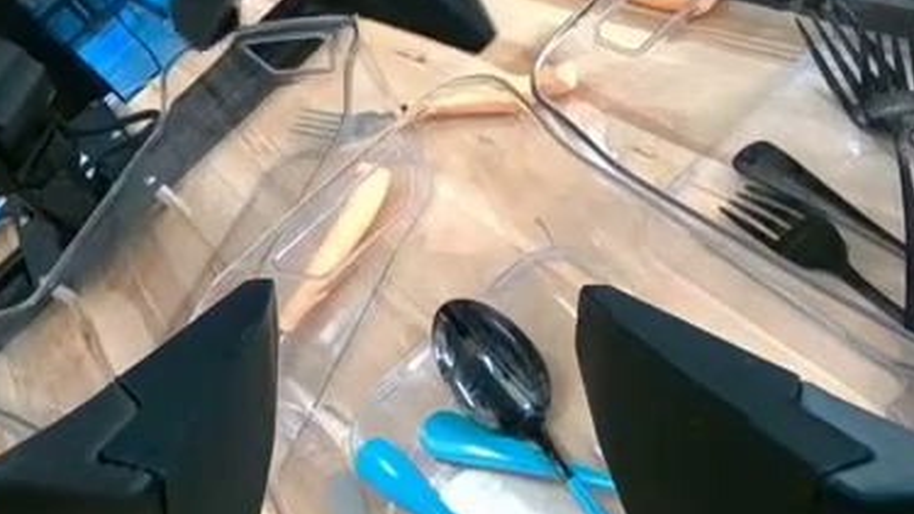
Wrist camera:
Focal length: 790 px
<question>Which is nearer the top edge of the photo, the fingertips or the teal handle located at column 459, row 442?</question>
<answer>the fingertips</answer>
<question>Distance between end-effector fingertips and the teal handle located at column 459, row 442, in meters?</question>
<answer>about 0.248 m</answer>
